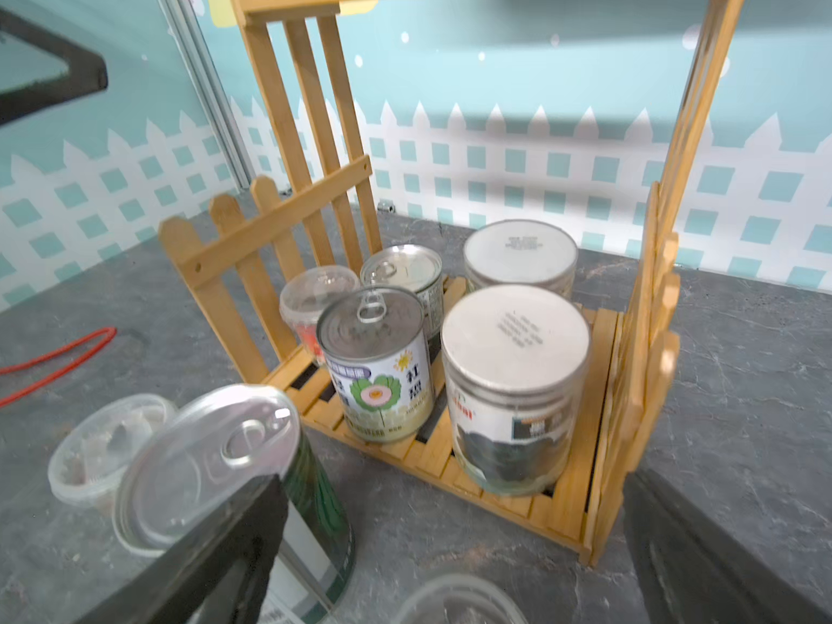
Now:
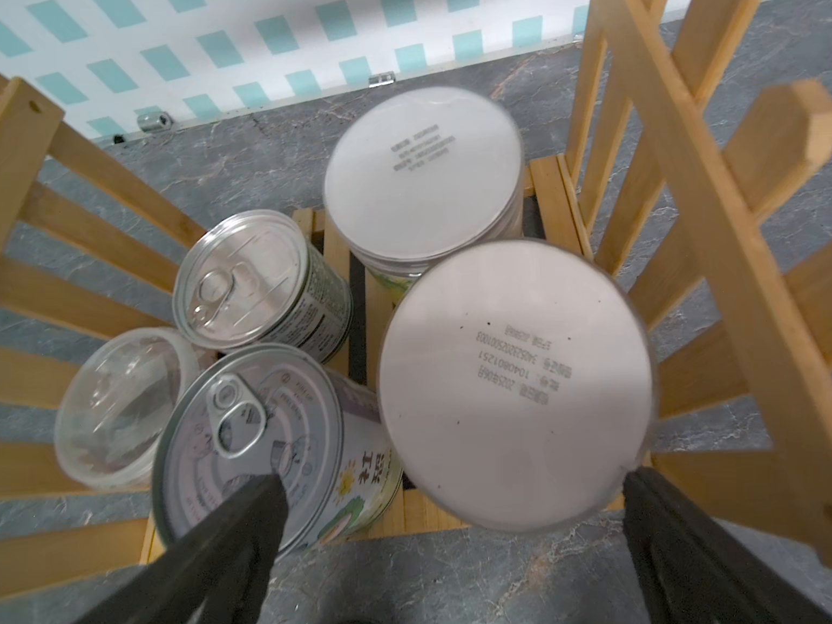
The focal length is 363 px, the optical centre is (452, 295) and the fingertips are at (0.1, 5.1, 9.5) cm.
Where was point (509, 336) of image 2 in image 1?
[521, 319]
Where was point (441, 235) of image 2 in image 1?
[512, 275]
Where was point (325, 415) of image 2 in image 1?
[413, 324]
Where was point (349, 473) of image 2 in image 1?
[407, 358]
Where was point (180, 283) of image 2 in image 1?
[369, 262]
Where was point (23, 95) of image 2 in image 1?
[365, 161]
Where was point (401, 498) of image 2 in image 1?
[410, 443]
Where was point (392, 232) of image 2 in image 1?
[489, 265]
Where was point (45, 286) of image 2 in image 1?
[320, 231]
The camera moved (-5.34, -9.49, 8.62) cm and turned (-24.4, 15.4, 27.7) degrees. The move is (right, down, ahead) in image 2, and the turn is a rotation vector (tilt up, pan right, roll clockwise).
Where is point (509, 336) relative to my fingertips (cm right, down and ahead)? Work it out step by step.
Match in image 1: (521, 319)
Lens distortion: small
Corrected for the turn = (521, 319) rotated by (24.4, -15.4, -27.7) degrees = (391, 151)
Parallax in y = 151 - 336 = -185 px
Pixels from centre = 151 - 295 = -144 px
Depth = (focal length * move down - pixels from centre * move ahead) / parallax = (363 * (-9.49) - (-144) * 8.62) / (-185) = (-3444.87 - (-1241.28)) / (-185) = -2203.59 / (-185) = 11.9 cm
Right of the camera = (x - centre x) * depth / focal length = (509 - 452) * 11.9 / 363 = 1.9 cm
Down from the camera = (y - centre y) * depth / focal length = (336 - 295) * 11.9 / 363 = 1.3 cm
From the fingertips = (right, down, depth) - fingertips = (1.9, 1.3, 11.9) - (0.1, 5.1, 9.5) = (1.8, -3.8, 2.4) cm
Is that point where the fingertips would close? no
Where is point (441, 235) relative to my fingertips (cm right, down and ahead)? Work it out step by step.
Match in image 1: (512, 275)
Lens distortion: small
Corrected for the turn = (512, 275) rotated by (24.4, -15.4, -27.7) degrees = (358, 106)
Parallax in y = 106 - 235 = -129 px
Pixels from centre = 106 - 295 = -189 px
Depth = (focal length * move down - pixels from centre * move ahead) / parallax = (363 * (-9.49) - (-189) * 8.62) / (-129) = (-3444.87 - (-1629.18)) / (-129) = -1815.69 / (-129) = 14.1 cm
Right of the camera = (x - centre x) * depth / focal length = (441 - 452) * 14.1 / 363 = -0.4 cm
Down from the camera = (y - centre y) * depth / focal length = (235 - 295) * 14.1 / 363 = -2.3 cm
From the fingertips = (right, down, depth) - fingertips = (-0.4, -2.3, 14.1) - (0.1, 5.1, 9.5) = (-0.5, -7.4, 4.6) cm
Is that point where the fingertips would close? no
